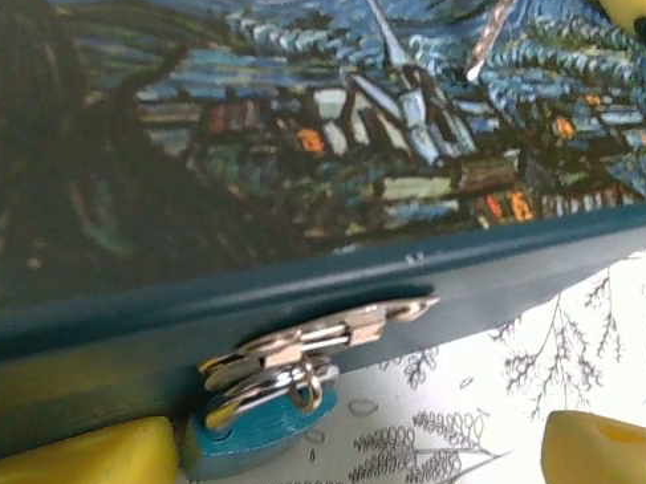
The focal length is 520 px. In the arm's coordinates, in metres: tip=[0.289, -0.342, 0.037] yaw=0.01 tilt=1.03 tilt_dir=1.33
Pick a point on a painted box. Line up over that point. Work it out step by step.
Painted box: at (319, 154)
Going straight down, the gripper lands at: (323, 453)
Offset right in the image ≈ -0.024 m
Offset up in the image ≈ 0.019 m
Image right, in the arm's axes = (cos(yaw), sin(yaw)) = (cos(0.01), sin(0.01)) = (1.000, 0.010)
Image up, in the arm's axes = (-sin(yaw), cos(yaw)) = (-0.010, 1.000)
Move = offset right * image right + offset up * image up = -0.024 * (1.000, 0.010) + 0.019 * (-0.010, 1.000) = (-0.024, 0.019) m
Target = tip + move = (0.289, -0.342) + (-0.024, 0.019) = (0.265, -0.323) m
Distance to move = sqrt((-0.024)^2 + 0.019^2) = 0.031 m
Already lined up (within 0.02 m)? 0.031 >= 0.02, so no
